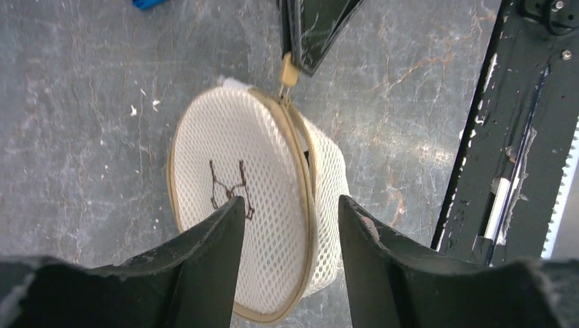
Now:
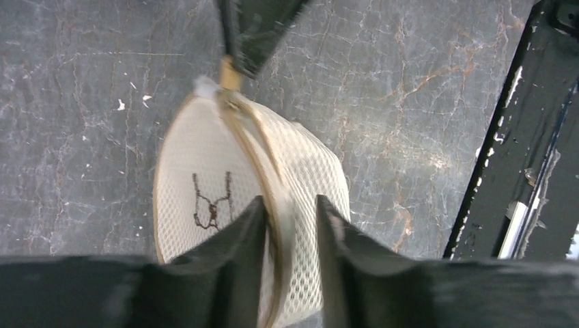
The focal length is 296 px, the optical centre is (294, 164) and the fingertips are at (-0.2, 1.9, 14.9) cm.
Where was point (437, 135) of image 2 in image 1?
[422, 121]
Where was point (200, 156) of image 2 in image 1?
[216, 145]
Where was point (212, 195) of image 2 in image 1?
[228, 182]
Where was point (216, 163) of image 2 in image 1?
[231, 152]
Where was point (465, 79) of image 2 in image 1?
[445, 68]
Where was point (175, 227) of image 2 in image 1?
[196, 210]
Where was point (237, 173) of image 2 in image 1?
[250, 162]
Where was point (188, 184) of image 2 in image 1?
[205, 170]
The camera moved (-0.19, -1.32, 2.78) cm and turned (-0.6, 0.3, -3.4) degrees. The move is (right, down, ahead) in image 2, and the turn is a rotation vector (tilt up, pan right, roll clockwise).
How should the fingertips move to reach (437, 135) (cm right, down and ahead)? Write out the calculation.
Same point in image 1: (422, 121)
Lens distortion: small
Without the rotation = (422, 121) rotated by (0.6, -0.3, 3.4) degrees = (423, 126)
Shift in x = 423 − 437 = -14 px
Pixels from centre = 423 − 294 = 129 px
Depth = (focal length × move right − pixels from centre × move ahead) / shift = (296 × (-0.19) − 129 × 2.78) / (-14) = (-56.24 − 358.62) / (-14) = -414.86 / (-14) = 29.6 cm
Right of the camera = (x − centre x) × depth / focal length = (437 − 294) × 29.6 / 296 = 14.3 cm
Down from the camera = (y − centre y) × depth / focal length = (135 − 164) × 29.6 / 296 = -2.9 cm
Offset = (right, down, depth) − fingertips = (14.3, -2.9, 29.6) − (-0.2, 1.9, 14.9) = (14.5, -4.8, 14.7) cm
Between the fingers? no
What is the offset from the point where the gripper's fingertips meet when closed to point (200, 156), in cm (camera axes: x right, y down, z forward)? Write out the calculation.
Same point in image 1: (216, 145)
Lens distortion: small
Without the rotation = (216, 145) rotated by (0.6, -0.3, 3.4) degrees = (216, 137)
Shift in y = 137 − 156 = -19 px
Pixels from centre = 137 − 164 = -27 px
Depth = (focal length × move down − pixels from centre × move ahead) / shift = (296 × (-1.32) − (-27) × 2.78) / (-19) = (-390.72 − (-75.06)) / (-19) = -315.66 / (-19) = 16.6 cm
Right of the camera = (x − centre x) × depth / focal length = (200 − 294) × 16.6 / 296 = -5.3 cm
Down from the camera = (y − centre y) × depth / focal length = (156 − 164) × 16.6 / 296 = -0.4 cm
Offset = (right, down, depth) − fingertips = (-5.3, -0.4, 16.6) − (-0.2, 1.9, 14.9) = (-5.1, -2.3, 1.7) cm
Between the fingers? no
